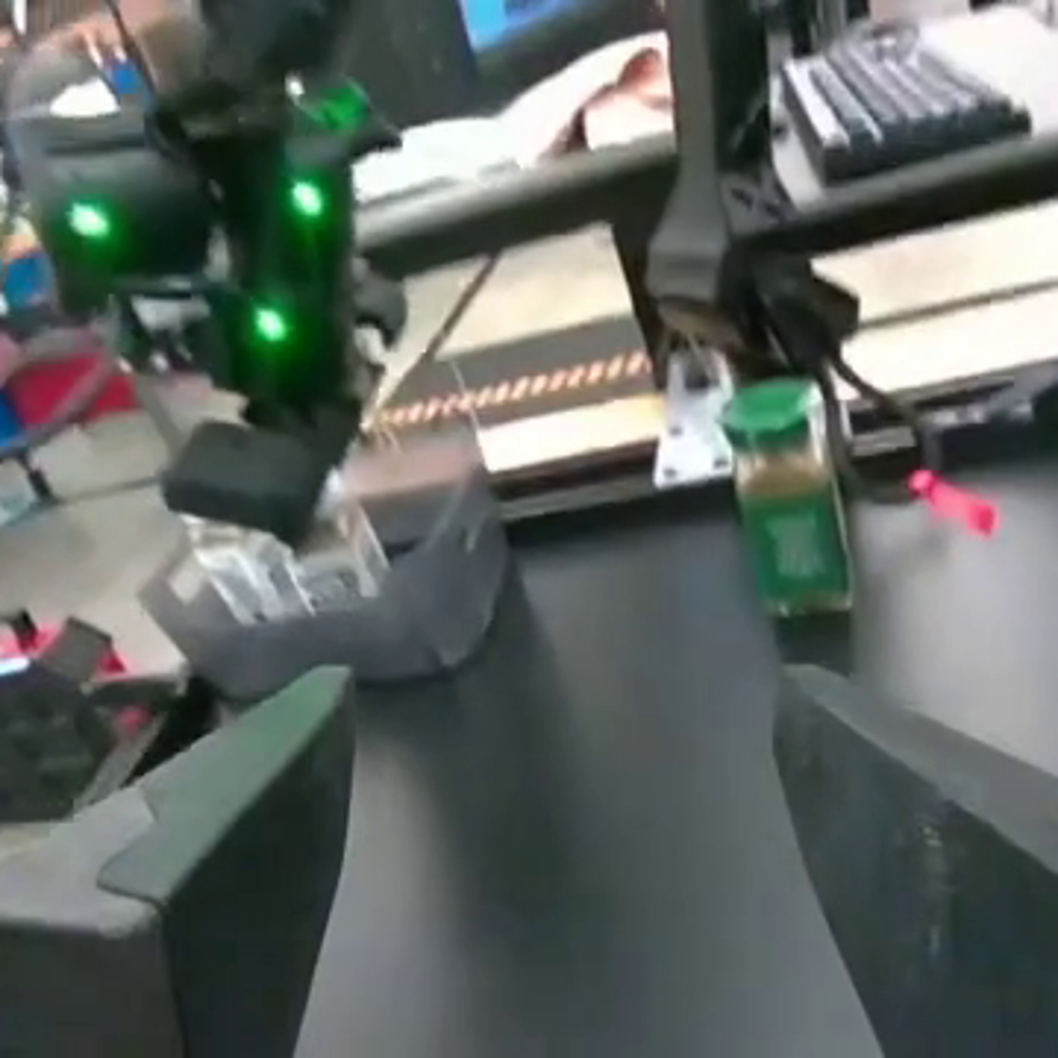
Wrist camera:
### What does the green-lidded jar measure across, in millimeters? Tell me briefly.
Looks like 41 mm.

### Work out how far the green-lidded jar is from the camera's viewpoint. (Unit: millimeters) Answer in a sentence.
That's 413 mm.

### Along whichever side is longest, how long is the green-lidded jar, in millimeters? Tell me briefly.
around 111 mm

